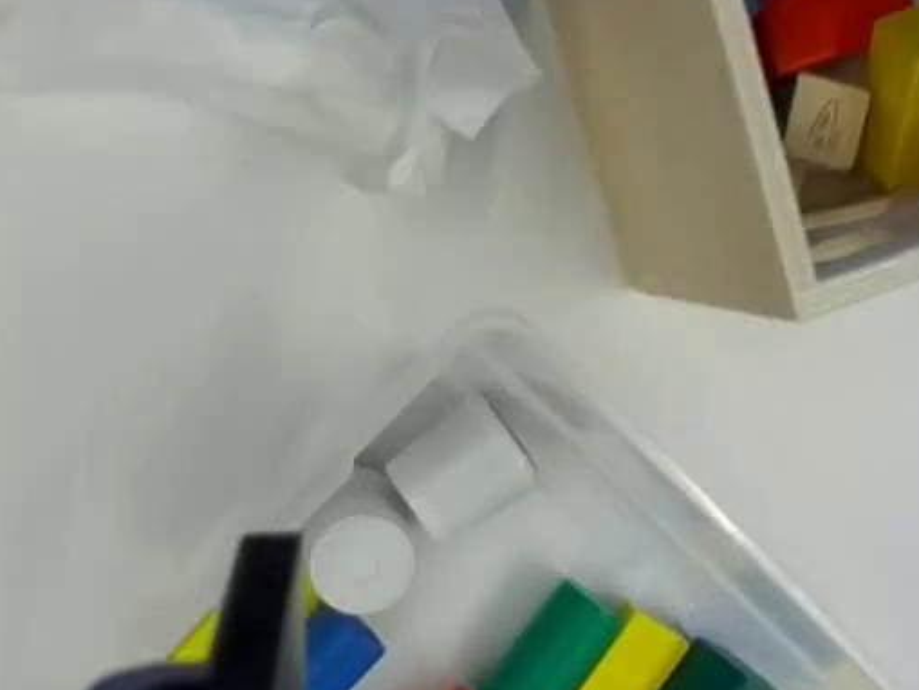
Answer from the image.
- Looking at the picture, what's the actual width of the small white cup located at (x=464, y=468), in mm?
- roughly 46mm
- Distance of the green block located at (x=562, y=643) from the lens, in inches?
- roughly 20.5in
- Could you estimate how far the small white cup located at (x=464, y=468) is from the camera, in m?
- roughly 0.485m
